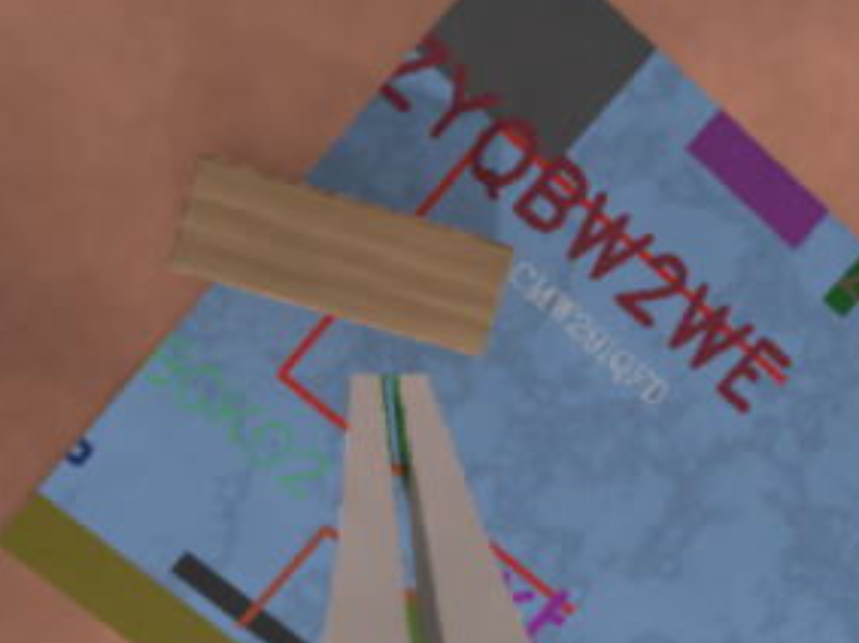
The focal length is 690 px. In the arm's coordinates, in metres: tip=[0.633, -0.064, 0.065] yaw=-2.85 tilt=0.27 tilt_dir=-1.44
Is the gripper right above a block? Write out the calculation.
Block: pixel (341, 256)
Where the gripper would land: (361, 304)
Error right in the picture ≈ -0.007 m
Error up in the picture ≈ 0.018 m
Picture right, in the arm's axes = (cos(yaw), sin(yaw)) = (cos(-2.85), sin(-2.85)) = (-0.958, -0.287)
Picture up, in the arm's axes = (-sin(yaw), cos(yaw)) = (0.287, -0.958)
Move = error right * picture right + error up * picture up = -0.007 * (-0.958, -0.287) + 0.018 * (0.287, -0.958) = (0.012, -0.015) m
New position = tip + move = (0.633, -0.064) + (0.012, -0.015) = (0.645, -0.079) m
Distance to move = sqrt(0.012^2 + (-0.015)^2) = 0.019 m
Lined up (within 0.02 m)? 0.019 < 0.02, so yes
